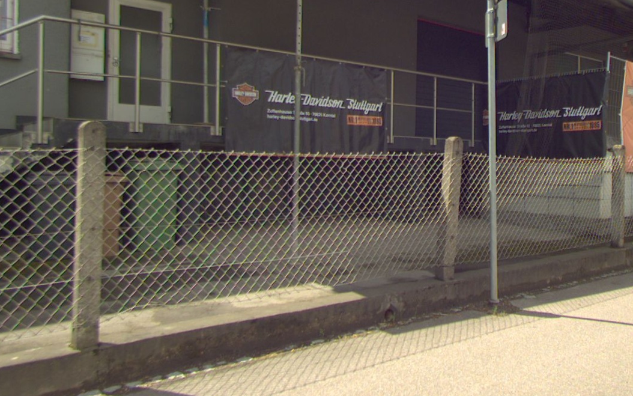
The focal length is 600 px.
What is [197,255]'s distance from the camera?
23.5 ft

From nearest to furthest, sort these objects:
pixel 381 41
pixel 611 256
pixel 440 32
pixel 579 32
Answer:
pixel 611 256, pixel 381 41, pixel 440 32, pixel 579 32

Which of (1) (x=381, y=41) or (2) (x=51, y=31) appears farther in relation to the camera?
(1) (x=381, y=41)

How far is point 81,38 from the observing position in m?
8.93

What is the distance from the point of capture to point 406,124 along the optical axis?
11915mm

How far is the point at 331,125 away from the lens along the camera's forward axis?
29.1 feet

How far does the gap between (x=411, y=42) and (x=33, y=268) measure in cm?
809

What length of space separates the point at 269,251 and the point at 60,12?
4276 mm

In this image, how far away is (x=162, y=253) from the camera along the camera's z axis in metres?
7.20

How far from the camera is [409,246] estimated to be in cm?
777

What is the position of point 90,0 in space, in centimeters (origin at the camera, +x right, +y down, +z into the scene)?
(-326, -278, 909)

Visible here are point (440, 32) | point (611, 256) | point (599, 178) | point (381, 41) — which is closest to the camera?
point (611, 256)

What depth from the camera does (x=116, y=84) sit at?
35.5 feet

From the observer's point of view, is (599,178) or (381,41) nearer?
(599,178)

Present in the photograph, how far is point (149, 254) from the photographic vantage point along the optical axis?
23.4ft

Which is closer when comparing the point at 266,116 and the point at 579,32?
the point at 266,116

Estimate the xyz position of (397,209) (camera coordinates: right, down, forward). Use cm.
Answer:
(144, 20, 1037)

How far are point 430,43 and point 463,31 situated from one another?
1.12 meters

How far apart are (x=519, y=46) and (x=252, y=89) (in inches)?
332

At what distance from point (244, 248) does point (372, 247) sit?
1593 mm

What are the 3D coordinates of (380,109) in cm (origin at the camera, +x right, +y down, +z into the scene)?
(125, -167, 1149)

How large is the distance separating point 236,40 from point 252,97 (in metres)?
2.12

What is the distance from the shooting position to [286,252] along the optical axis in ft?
24.0
